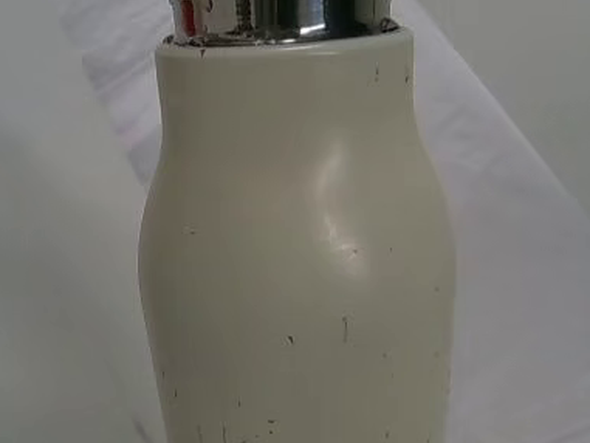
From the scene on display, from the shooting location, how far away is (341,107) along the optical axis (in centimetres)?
10.2

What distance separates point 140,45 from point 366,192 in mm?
635

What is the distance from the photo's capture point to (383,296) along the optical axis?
107 mm

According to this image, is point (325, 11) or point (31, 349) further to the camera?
point (31, 349)

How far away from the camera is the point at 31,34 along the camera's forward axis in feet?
1.85

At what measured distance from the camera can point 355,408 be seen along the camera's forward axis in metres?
0.11

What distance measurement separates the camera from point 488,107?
547 millimetres

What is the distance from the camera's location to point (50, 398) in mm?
284

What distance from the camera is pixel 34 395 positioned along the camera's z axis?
10.85 inches

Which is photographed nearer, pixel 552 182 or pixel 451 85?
pixel 552 182

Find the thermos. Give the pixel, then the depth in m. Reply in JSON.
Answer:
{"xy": [296, 321], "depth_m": 0.105}

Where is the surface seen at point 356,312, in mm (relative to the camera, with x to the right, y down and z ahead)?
(11, 16, 106)

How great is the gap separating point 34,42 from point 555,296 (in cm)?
49.6

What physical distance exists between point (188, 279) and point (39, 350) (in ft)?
0.74

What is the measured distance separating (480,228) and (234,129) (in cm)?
44.5

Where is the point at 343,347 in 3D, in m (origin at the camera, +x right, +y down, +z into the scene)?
(0.009, 0.023, 0.108)

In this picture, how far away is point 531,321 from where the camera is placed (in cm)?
48.1

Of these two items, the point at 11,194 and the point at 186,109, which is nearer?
the point at 186,109
